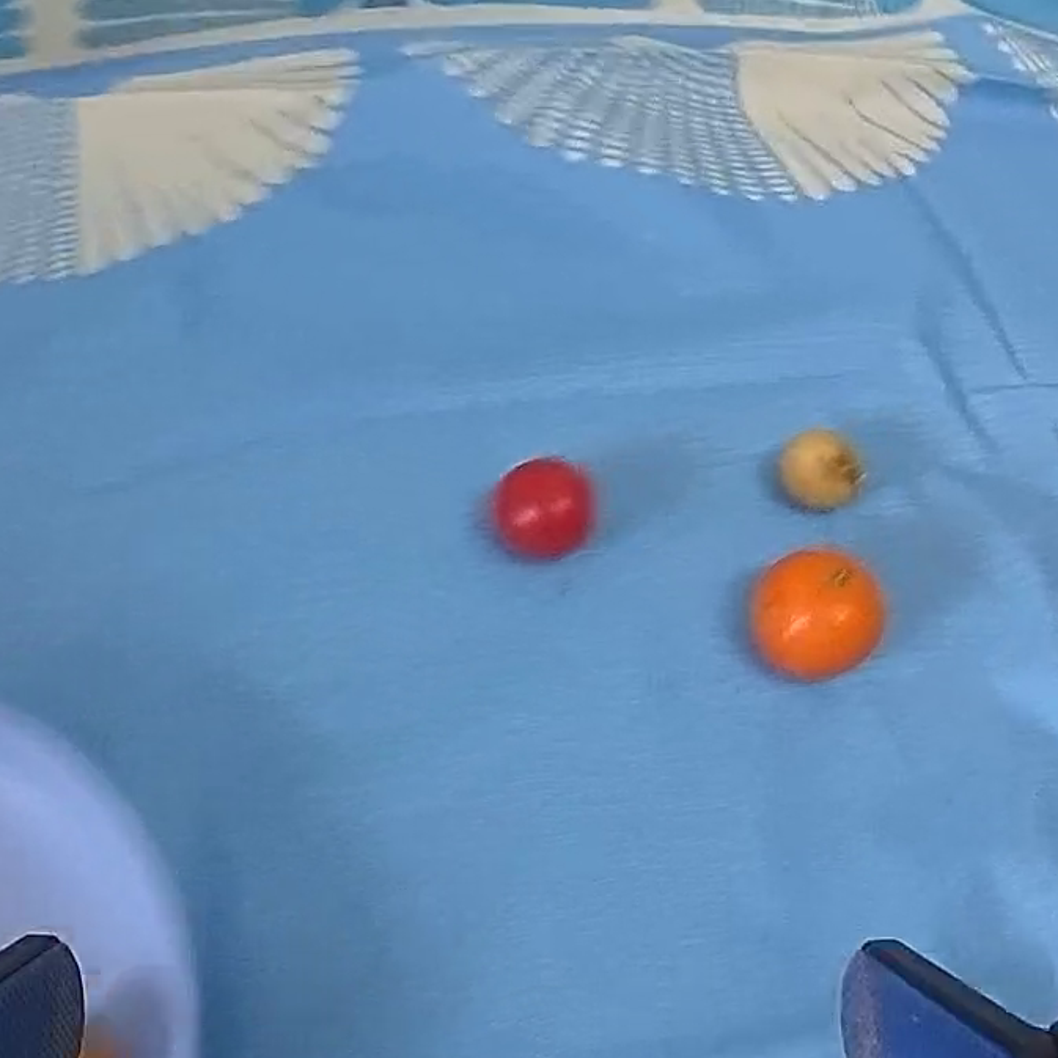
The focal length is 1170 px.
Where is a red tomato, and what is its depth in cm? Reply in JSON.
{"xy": [543, 506], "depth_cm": 34.3}
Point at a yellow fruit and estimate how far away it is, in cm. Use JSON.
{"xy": [821, 464], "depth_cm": 35.6}
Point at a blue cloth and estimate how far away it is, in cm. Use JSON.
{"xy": [533, 882], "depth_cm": 30.3}
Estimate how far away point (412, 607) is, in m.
0.346
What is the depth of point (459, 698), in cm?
33.0
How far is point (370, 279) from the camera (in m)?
0.415
